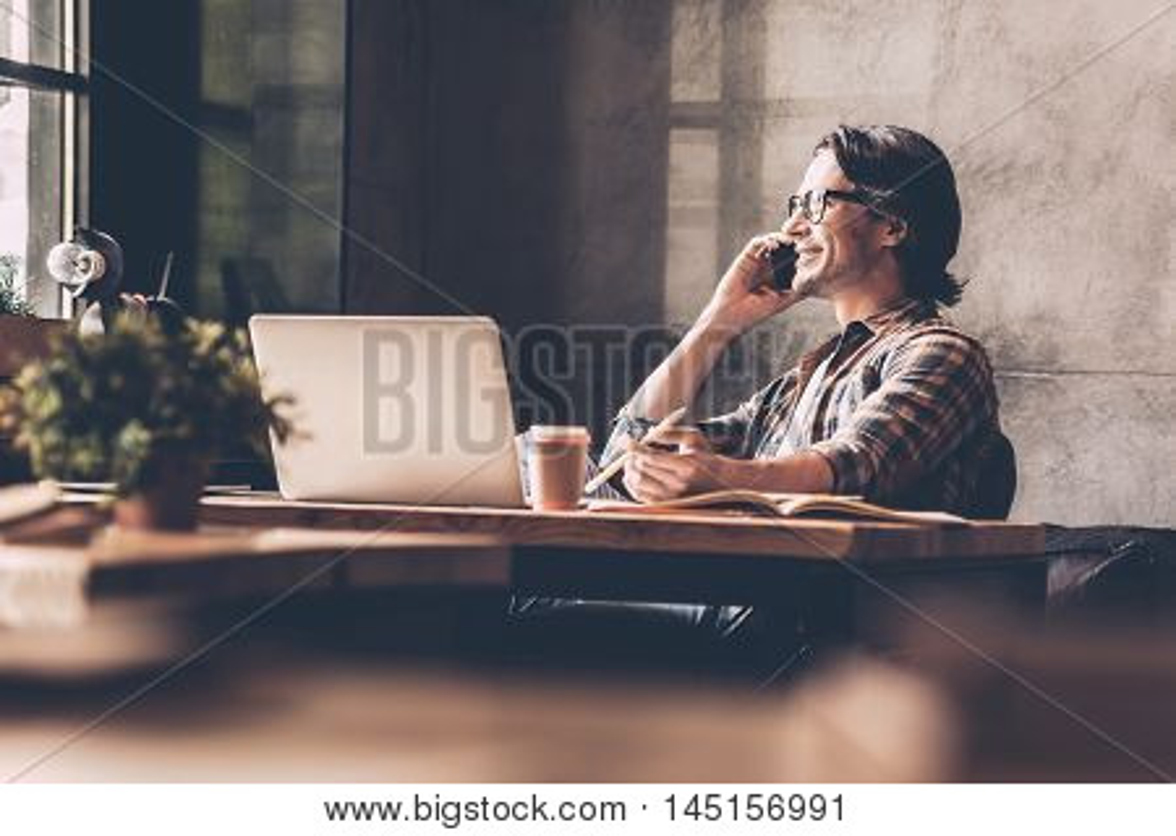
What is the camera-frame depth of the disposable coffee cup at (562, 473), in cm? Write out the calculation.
Edges: (558, 425), (558, 510)
Physical size across the view ≈ 11.0 cm
Size in the image = 510 - 425 = 85 px
Focal length ≈ 2930 px
Depth = focal length * physical size / size in the image = 2930 * 11.0 / 85 = 379.2 cm
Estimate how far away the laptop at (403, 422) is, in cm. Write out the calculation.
Edges: (263, 390), (510, 390)
Physical size across the view ≈ 31.2 cm
Size in the image = 510 - 263 = 247 px
Depth = focal length * physical size / size in the image = 2930 * 31.2 / 247 = 370.1 cm
